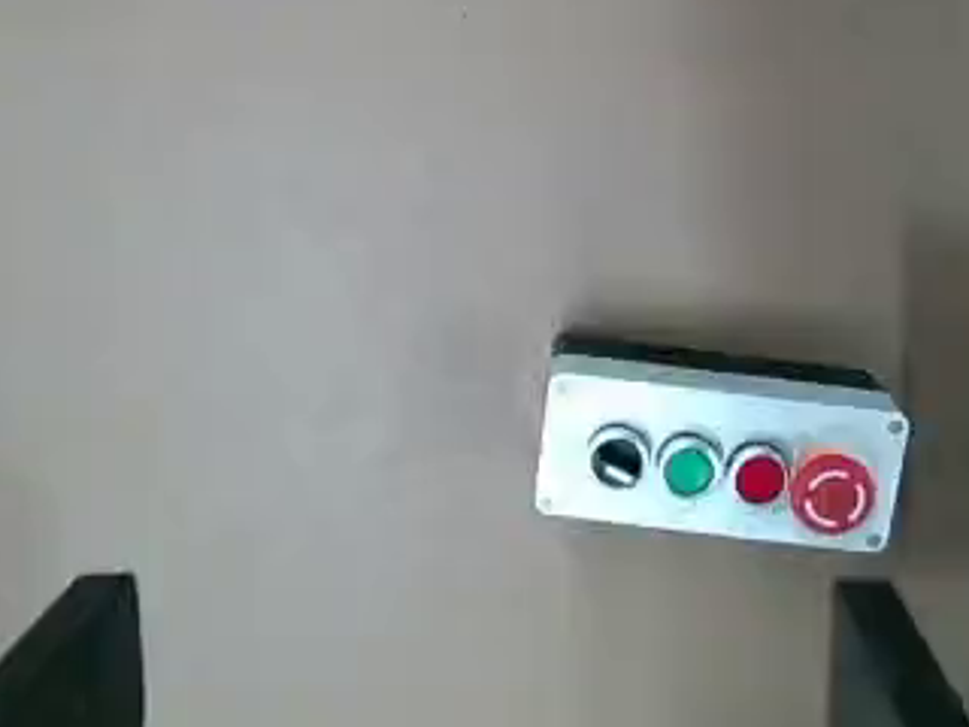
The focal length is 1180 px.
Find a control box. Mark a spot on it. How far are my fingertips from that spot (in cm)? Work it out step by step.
Where the fingertips would meet: pixel (494, 598), depth ≈ 15.6 cm
Control box: pixel (676, 440), depth ≈ 55.0 cm
Forward = object depth - fingertip depth = 55.0 - 15.6 = 39.4 cm
Right of the fingertips ≈ 6.5 cm
Down from the fingertips ≈ 5.4 cm
Straight-line distance = √(forward² + right² + down²) = √(39.4² + 6.5² + 5.4²) = 40.3 cm
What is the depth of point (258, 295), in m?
0.612
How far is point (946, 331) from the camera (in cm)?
61.2
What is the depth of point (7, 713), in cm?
10.9
